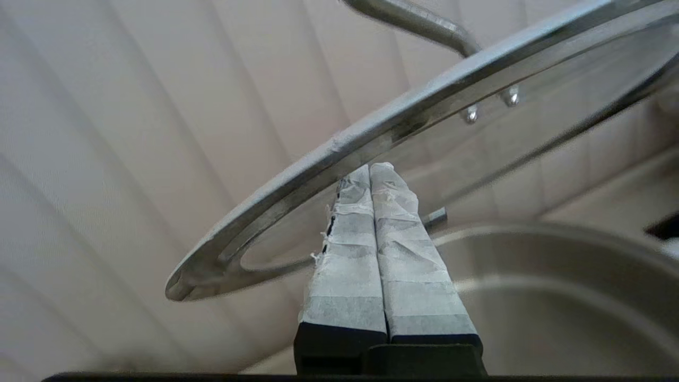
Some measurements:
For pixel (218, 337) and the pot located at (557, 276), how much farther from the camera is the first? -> Estimated 3.0in.
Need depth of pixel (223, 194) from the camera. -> That's 14.1in.
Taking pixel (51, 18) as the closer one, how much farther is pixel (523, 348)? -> Pixel (523, 348) is 3.1in farther back.
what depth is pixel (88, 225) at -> About 13.1in from the camera.
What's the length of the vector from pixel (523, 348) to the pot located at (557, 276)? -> roughly 3.2in
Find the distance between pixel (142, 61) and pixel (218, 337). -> I get 12.8in.
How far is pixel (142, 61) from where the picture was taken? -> 11.4in from the camera.
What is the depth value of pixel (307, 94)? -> 13.2in from the camera.
